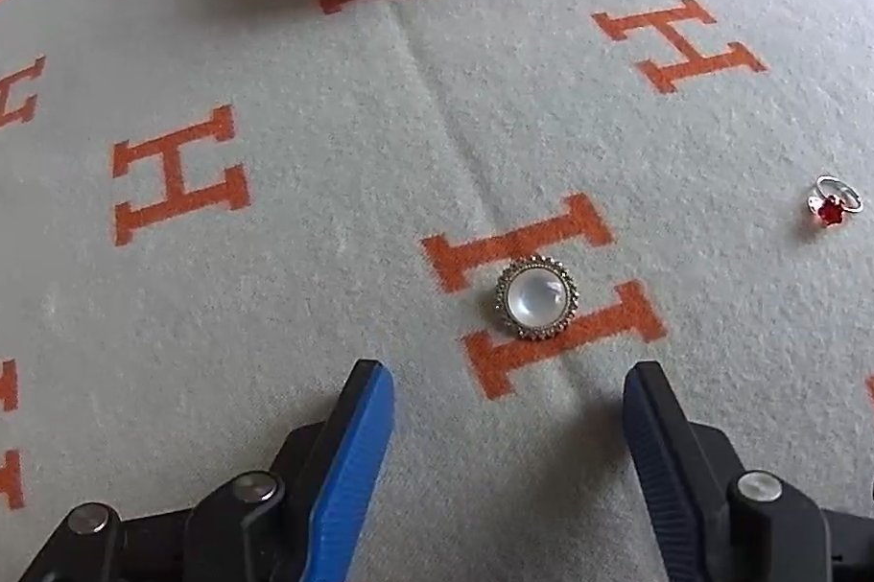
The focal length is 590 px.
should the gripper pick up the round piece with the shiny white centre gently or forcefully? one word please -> gently
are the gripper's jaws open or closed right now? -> open, holding nothing
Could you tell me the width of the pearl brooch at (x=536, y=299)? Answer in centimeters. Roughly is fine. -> Approx. 2 centimetres.
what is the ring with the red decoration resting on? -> it's resting on the grey fabric with the letter pattern.
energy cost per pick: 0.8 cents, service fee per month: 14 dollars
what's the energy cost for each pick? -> each pick costs 0.8 cents in energy.
